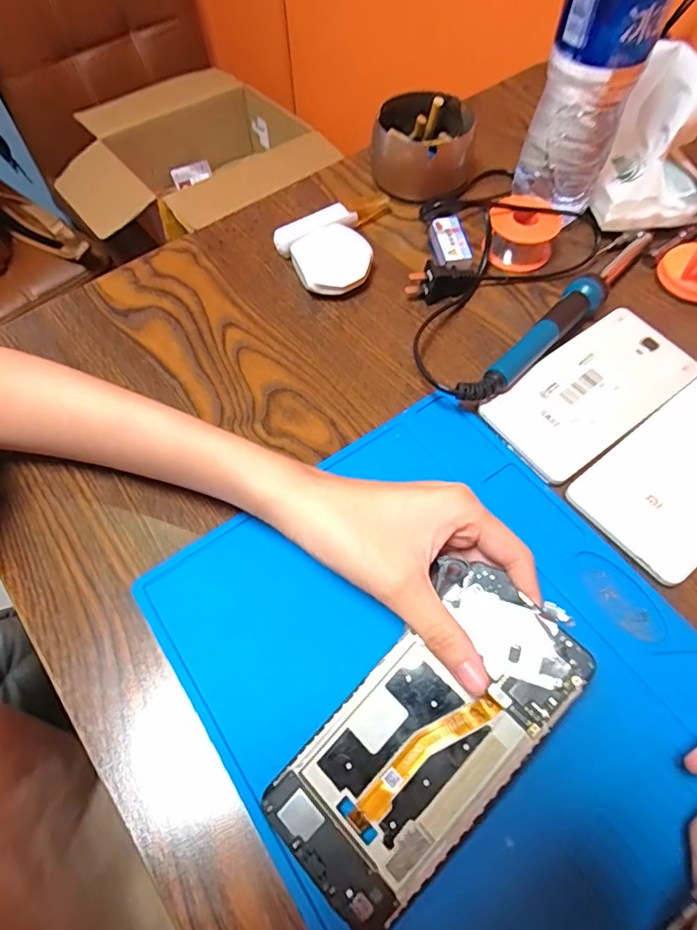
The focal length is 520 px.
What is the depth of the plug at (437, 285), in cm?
38.5
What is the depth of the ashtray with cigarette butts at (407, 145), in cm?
44.6
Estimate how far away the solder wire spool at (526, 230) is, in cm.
40.5
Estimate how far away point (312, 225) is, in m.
0.408
